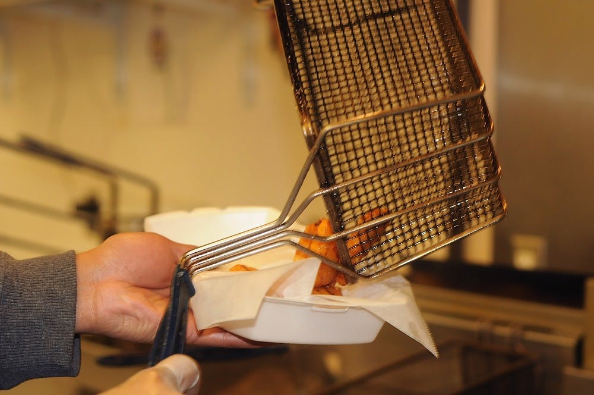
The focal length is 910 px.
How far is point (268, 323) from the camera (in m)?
0.79
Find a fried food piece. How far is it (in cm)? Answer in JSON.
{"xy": [366, 235], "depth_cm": 79.9}
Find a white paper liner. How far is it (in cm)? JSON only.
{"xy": [297, 287], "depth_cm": 78.8}
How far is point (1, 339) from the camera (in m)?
0.84
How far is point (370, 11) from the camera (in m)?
0.82
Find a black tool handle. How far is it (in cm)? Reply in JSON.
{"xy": [173, 319], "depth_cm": 73.0}
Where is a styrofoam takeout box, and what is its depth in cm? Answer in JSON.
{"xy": [271, 309], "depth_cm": 78.7}
